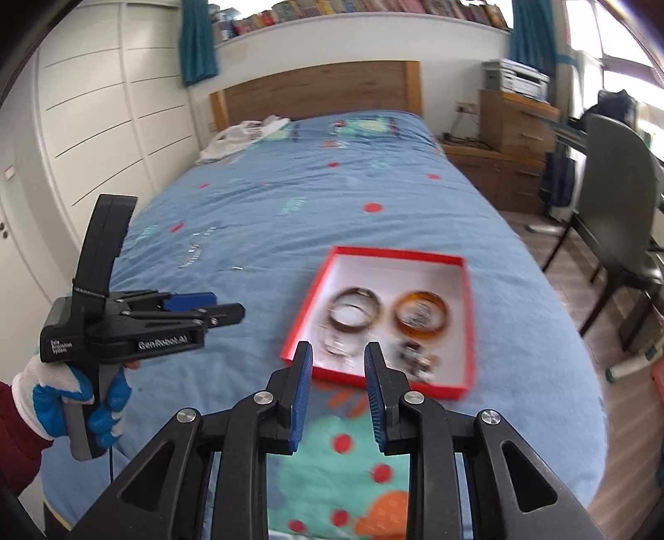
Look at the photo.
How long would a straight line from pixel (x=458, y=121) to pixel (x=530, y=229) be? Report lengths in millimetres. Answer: 929
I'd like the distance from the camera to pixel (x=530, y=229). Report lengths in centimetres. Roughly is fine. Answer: 130
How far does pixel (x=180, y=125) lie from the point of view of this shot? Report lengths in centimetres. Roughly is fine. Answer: 148
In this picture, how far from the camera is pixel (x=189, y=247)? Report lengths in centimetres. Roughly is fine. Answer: 52
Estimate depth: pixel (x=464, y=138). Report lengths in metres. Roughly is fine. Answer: 1.48
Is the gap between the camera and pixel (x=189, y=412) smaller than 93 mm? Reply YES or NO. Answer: YES
